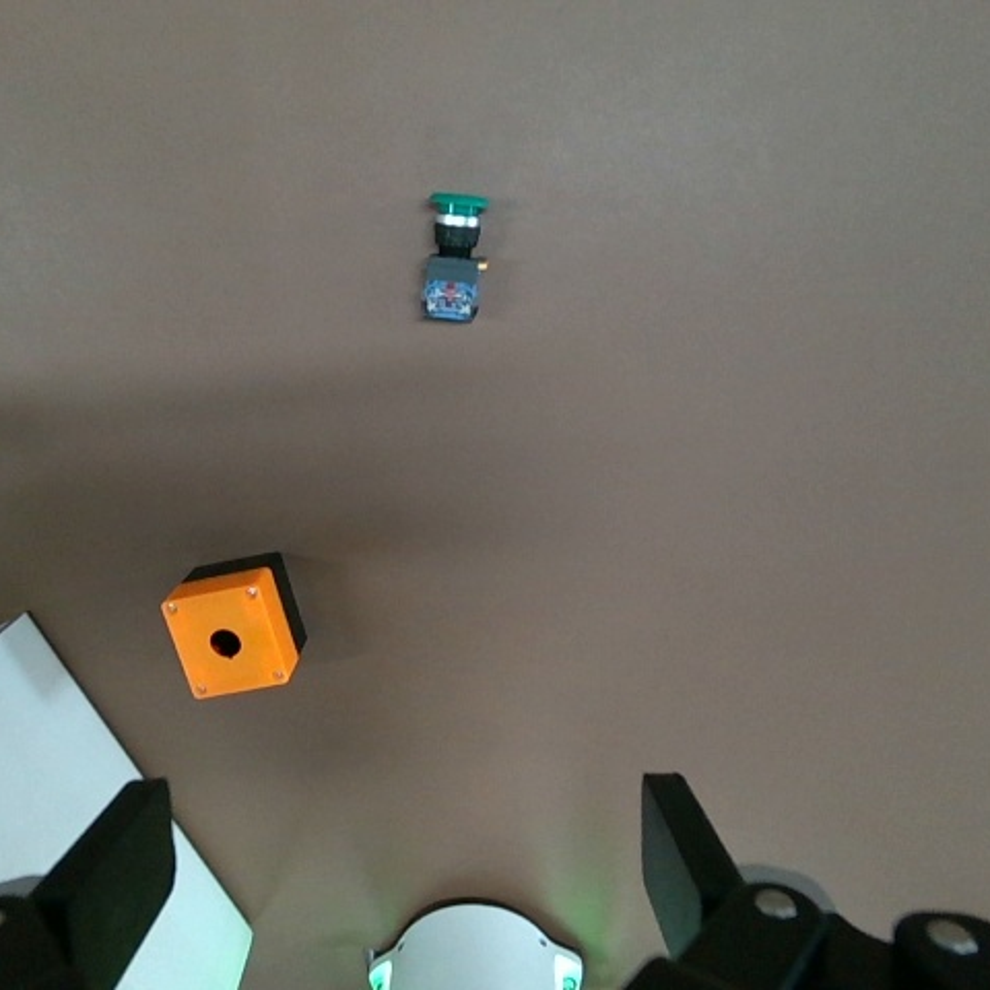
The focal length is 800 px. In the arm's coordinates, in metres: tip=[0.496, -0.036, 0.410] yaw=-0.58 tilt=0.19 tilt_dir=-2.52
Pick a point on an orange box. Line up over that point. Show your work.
Orange box: pixel (227, 628)
Spot straight below the gripper: (479, 412)
Offset right in the picture ≈ -0.173 m
Offset up in the picture ≈ -0.138 m
Picture right, in the arm's axes = (cos(yaw), sin(yaw)) = (cos(-0.58), sin(-0.58)) = (0.836, -0.548)
Picture up, in the arm's axes = (-sin(yaw), cos(yaw)) = (0.548, 0.836)
Move = offset right × picture right + offset up × picture up = -0.173 × (0.836, -0.548) + (-0.138) × (0.548, 0.836) = (-0.220, -0.021) m
New position = tip + move = (0.496, -0.036) + (-0.220, -0.021) = (0.276, -0.057) m
Length of the move = √((-0.220)² + (-0.021)²) = 0.221 m
Lined up before moving (within 0.02 m)? 0.221 ≥ 0.02, so no
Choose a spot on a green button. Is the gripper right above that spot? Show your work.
Green button: pixel (458, 258)
Spot straight below the gripper: (479, 412)
Offset right in the picture ≈ -0.012 m
Offset up in the picture ≈ 0.104 m
Picture right, in the arm's axes = (cos(yaw), sin(yaw)) = (cos(-0.58), sin(-0.58)) = (0.836, -0.548)
Picture up, in the arm's axes = (-sin(yaw), cos(yaw)) = (0.548, 0.836)
Move = offset right × picture right + offset up × picture up = -0.012 × (0.836, -0.548) + 0.104 × (0.548, 0.836) = (0.047, 0.094) m
New position = tip + move = (0.496, -0.036) + (0.047, 0.094) = (0.543, 0.058) m
Length of the move = √(0.047² + 0.094²) = 0.105 m
Lined up (within 0.02 m)? 0.105 ≥ 0.02, so no
